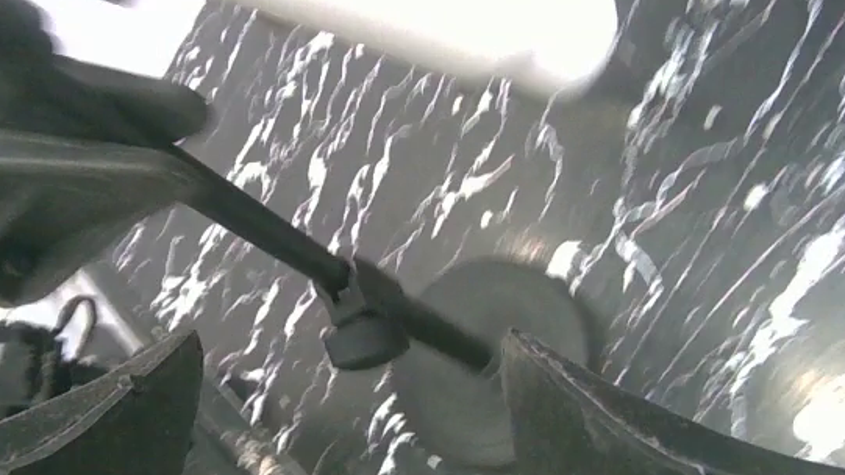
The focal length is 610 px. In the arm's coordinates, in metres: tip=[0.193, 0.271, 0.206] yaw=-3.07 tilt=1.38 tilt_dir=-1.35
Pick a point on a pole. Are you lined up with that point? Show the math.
Pole: at (267, 225)
Where the gripper would land if it went straight down: (599, 453)
Error right in the image: about -0.028 m
Error up in the image: about 0.042 m
Image right, in the arm's axes = (cos(yaw), sin(yaw)) = (cos(-3.07), sin(-3.07)) = (-0.997, -0.072)
Image up, in the arm's axes = (-sin(yaw), cos(yaw)) = (0.072, -0.997)
Move = error right * image right + error up * image up = -0.028 * (-0.997, -0.072) + 0.042 * (0.072, -0.997) = (0.031, -0.040) m
Goal = tip + move = (0.193, 0.271) + (0.031, -0.040) = (0.224, 0.231) m
Length of the move = sqrt(0.031^2 + (-0.040)^2) = 0.051 m
Lined up (within 0.02 m)? 0.051 >= 0.02, so no
